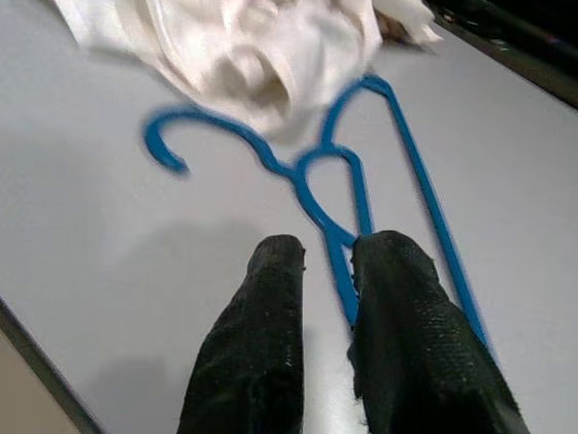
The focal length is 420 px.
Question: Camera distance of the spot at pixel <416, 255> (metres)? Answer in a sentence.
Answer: Along the camera's viewing axis, the spot at pixel <416, 255> is 0.083 m out.

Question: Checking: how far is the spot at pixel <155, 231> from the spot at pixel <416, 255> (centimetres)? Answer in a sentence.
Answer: The 3D distance between the spot at pixel <155, 231> and the spot at pixel <416, 255> comes to 12.7 cm.

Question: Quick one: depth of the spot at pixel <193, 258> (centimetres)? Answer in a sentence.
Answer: In camera coordinates, the spot at pixel <193, 258> has a depth of 17.7 cm.

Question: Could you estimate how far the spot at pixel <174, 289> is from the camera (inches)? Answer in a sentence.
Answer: In camera coordinates, the spot at pixel <174, 289> has a depth of 6.4 in.

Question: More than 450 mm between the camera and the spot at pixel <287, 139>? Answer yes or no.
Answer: No

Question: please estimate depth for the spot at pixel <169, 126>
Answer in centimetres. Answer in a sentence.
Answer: Relative to the camera, the spot at pixel <169, 126> sits at a depth of 23.0 cm.

